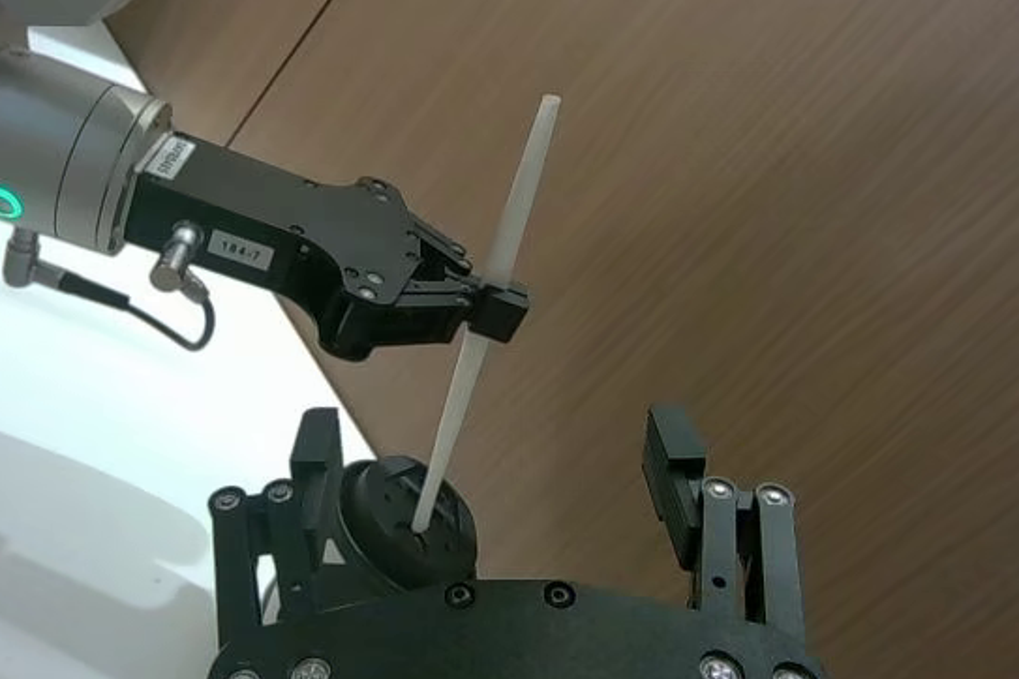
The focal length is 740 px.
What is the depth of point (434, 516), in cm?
37.0
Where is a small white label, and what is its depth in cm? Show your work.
Pixel: (226, 246)
Endpoints: (211, 240), (271, 260)
Span in pixels = √((271 - 211)² + (260 - 240)²) = 63 px
Real span ≈ 2.1 cm
Depth = focal length × real span / span in pixels = 740 × 2.1 / 63 = 24.7 cm
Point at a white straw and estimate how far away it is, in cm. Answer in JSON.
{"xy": [509, 237], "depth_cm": 26.9}
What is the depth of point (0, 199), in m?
0.23
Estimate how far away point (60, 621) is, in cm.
32.3
